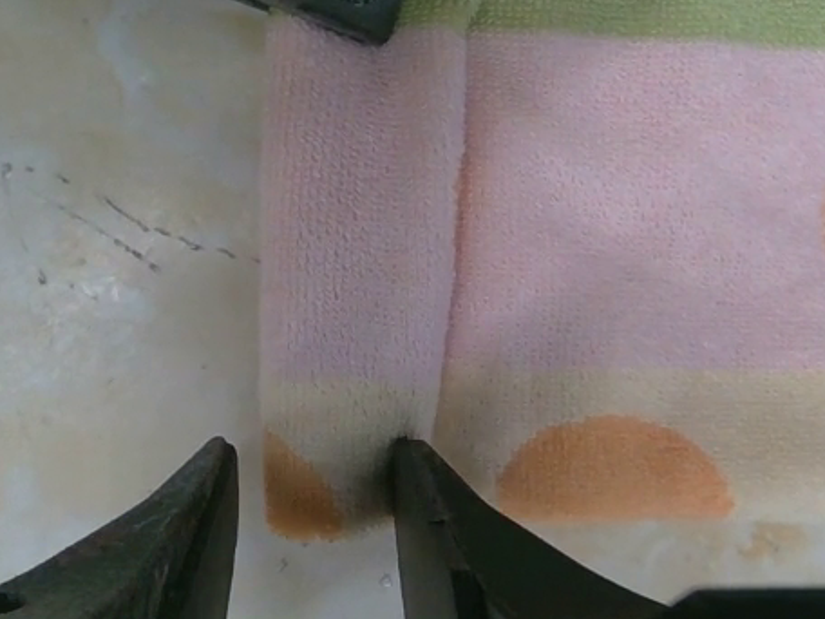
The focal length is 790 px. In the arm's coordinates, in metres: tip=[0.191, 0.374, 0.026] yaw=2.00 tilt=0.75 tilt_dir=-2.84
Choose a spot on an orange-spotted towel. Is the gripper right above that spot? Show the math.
Orange-spotted towel: pixel (688, 205)
Where the gripper would land: (319, 451)
Error right in the picture ≈ 0.072 m
Error up in the picture ≈ 0.047 m
Picture right, in the arm's axes = (cos(yaw), sin(yaw)) = (cos(2.00), sin(2.00)) = (-0.416, 0.909)
Picture up, in the arm's axes = (-sin(yaw), cos(yaw)) = (-0.909, -0.416)
Move = error right × picture right + error up × picture up = 0.072 × (-0.416, 0.909) + 0.047 × (-0.909, -0.416) = (-0.073, 0.046) m
Goal = tip + move = (0.191, 0.374) + (-0.073, 0.046) = (0.118, 0.420) m
Distance to move = √((-0.073)² + 0.046²) = 0.086 m
Lined up (within 0.02 m)? 0.086 ≥ 0.02, so no
